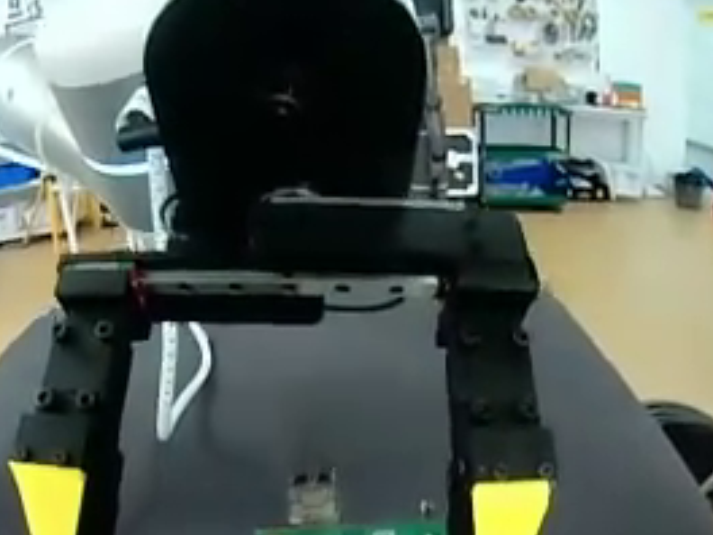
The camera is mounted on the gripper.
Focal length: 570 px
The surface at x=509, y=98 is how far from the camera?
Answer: I'd estimate 4.08 meters.
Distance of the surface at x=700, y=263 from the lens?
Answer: Looks like 2.87 meters.
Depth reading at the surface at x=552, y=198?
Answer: Its depth is about 3.89 meters.
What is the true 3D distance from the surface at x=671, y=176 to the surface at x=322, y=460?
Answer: My estimate is 4.83 meters.
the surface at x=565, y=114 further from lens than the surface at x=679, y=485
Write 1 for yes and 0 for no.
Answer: 1
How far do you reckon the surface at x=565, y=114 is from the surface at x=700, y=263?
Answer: Looks like 1.68 meters.
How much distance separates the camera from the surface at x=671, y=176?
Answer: 4.30 meters or so.
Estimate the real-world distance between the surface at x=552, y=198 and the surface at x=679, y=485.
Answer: Roughly 3.79 meters in a straight line.
